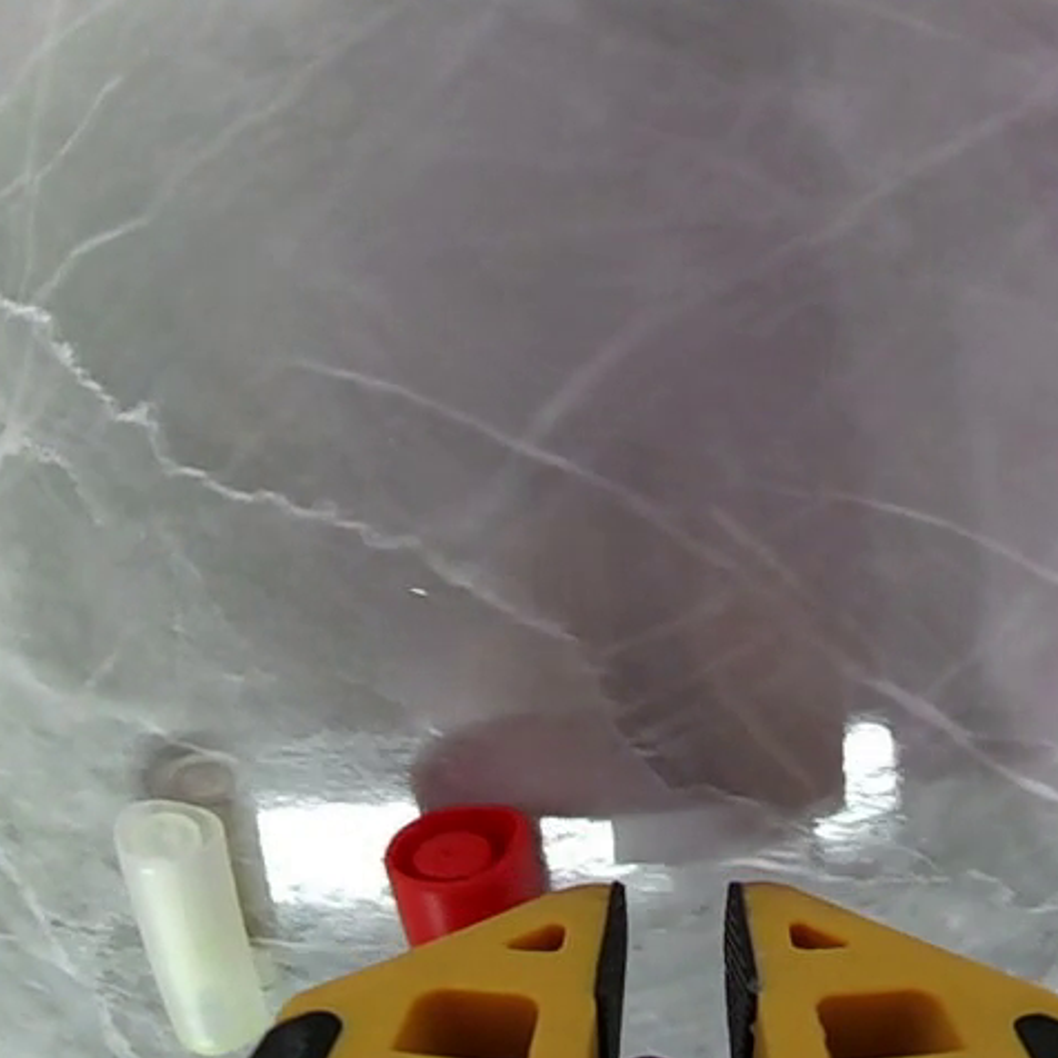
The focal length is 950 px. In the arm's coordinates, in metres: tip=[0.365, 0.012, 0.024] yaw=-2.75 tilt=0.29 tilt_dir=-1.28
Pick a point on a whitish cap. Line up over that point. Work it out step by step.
Whitish cap: at (192, 923)
Spot straight below the gripper: (692, 918)
Offset right in the image ≈ -0.062 m
Offset up in the image ≈ -0.011 m
Image right, in the arm's axes = (cos(yaw), sin(yaw)) = (cos(-2.75), sin(-2.75)) = (-0.924, -0.382)
Image up, in the arm's axes = (-sin(yaw), cos(yaw)) = (0.382, -0.924)
Move = offset right × image right + offset up × image up = -0.062 × (-0.924, -0.382) + (-0.011) × (0.382, -0.924) = (0.053, 0.034) m
New position = tip + move = (0.365, 0.012) + (0.053, 0.034) = (0.418, 0.046) m
Distance to move = √(0.053² + 0.034²) = 0.063 m
Already lined up (within 0.02 m)? 0.063 ≥ 0.02, so no
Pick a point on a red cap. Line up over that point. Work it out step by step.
Red cap: at (465, 867)
Spot straight below the gripper: (692, 918)
Offset right in the image ≈ -0.025 m
Offset up in the image ≈ 0.003 m
Image right, in the arm's axes = (cos(yaw), sin(yaw)) = (cos(-2.75), sin(-2.75)) = (-0.924, -0.382)
Image up, in the arm's axes = (-sin(yaw), cos(yaw)) = (0.382, -0.924)
Move = offset right × image right + offset up × image up = -0.025 × (-0.924, -0.382) + 0.003 × (0.382, -0.924) = (0.024, 0.007) m
New position = tip + move = (0.365, 0.012) + (0.024, 0.007) = (0.389, 0.019) m
Distance to move = √(0.024² + 0.007²) = 0.025 m
Already lined up (within 0.02 m)? 0.025 ≥ 0.02, so no
